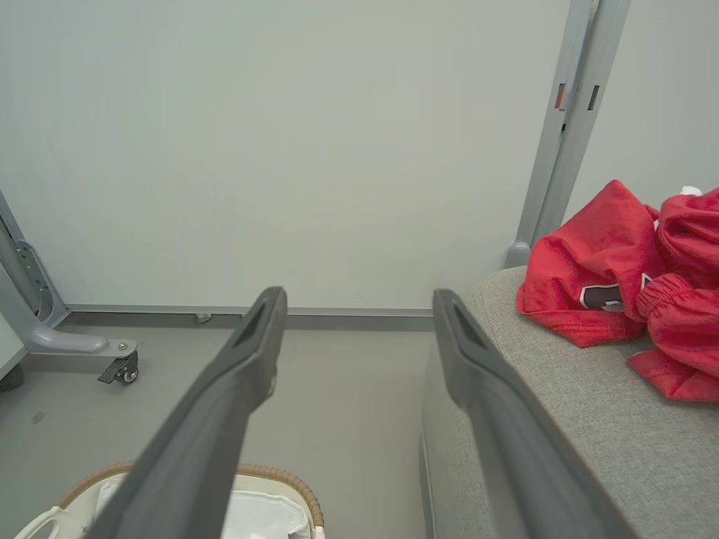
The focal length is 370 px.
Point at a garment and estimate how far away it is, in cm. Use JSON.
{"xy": [708, 268], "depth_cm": 22.8}
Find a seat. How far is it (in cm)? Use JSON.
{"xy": [701, 476], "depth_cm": 19.4}
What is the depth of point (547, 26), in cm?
49.8
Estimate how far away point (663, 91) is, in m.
0.525
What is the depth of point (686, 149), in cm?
56.5
